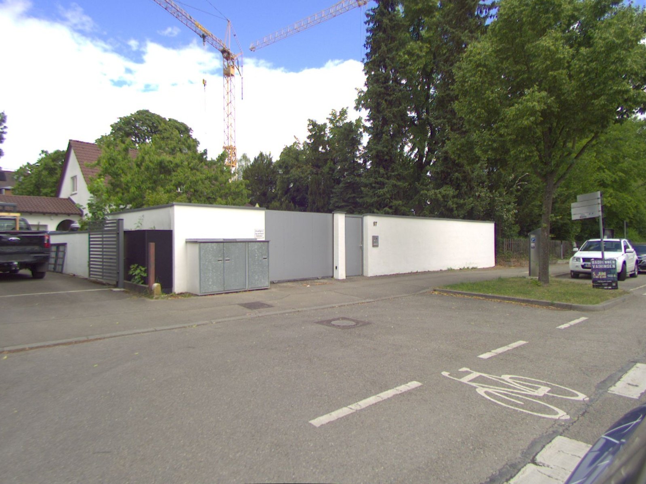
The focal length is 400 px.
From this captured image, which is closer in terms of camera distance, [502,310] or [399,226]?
[502,310]

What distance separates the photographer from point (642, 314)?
8.70 meters

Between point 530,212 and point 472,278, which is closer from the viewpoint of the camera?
point 472,278

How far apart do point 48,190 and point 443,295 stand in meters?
33.3

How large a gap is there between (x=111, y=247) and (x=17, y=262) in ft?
8.97

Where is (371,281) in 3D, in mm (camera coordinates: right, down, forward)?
(1522, 1200, 12939)

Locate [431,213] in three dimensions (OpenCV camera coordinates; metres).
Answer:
(5.37, -1.35, 20.41)

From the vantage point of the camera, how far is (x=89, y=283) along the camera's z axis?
10.2 metres

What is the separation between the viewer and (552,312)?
8.81 meters

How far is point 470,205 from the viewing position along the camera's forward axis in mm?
20248

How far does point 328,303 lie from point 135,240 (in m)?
5.06

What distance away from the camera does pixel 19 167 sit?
107 feet

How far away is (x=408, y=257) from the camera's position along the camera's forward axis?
16416 mm

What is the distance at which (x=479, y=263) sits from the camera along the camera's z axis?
2068 centimetres

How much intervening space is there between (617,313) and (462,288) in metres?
3.53

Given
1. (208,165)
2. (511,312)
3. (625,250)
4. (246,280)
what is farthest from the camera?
(208,165)

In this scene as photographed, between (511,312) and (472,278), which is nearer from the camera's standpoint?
(511,312)

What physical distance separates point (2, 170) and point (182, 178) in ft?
171

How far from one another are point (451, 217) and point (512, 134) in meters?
7.58

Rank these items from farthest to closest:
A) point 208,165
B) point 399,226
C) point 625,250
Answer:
point 208,165 → point 625,250 → point 399,226

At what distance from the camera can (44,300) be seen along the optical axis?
301 inches

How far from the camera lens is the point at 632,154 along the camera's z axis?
34265 mm

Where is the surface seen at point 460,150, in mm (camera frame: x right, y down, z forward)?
(4412, -2858, 13276)
